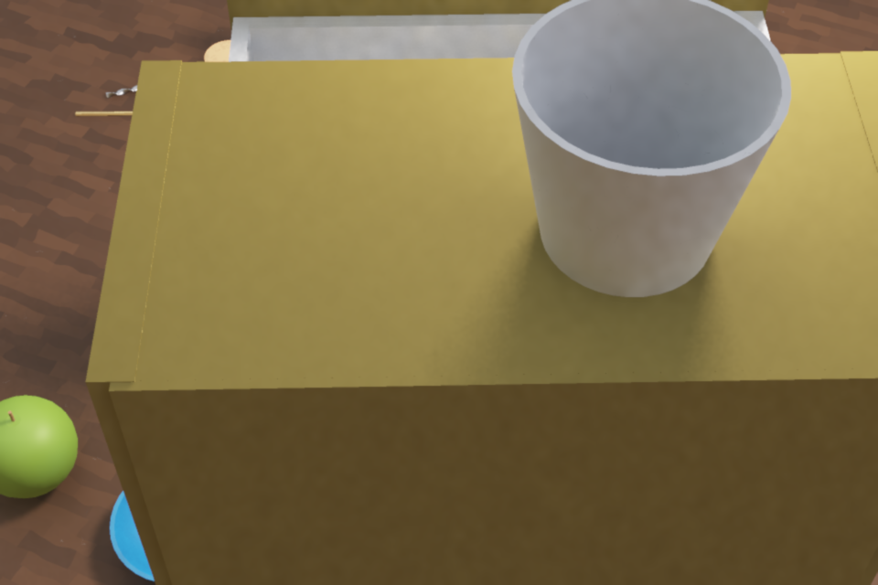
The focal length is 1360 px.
**From where this photo was taken, how far away is the cup located at (x=647, y=116) (mm)? Leave out the unit.**
504

**is the spot at (x=208, y=197) nearer to camera compared to the spot at (x=273, y=56)
Yes or no?**
yes

**quick q: the spot at (x=37, y=136) under 560 millimeters from the cam? Yes or no?**
no

**Work out how far the spot at (x=675, y=244) is from the camera's viewpoint. I need it in mm. Leave out the unit.**
455

**How far back from the lens is the spot at (x=148, y=247) (mm)? Leave out the unit.**
499

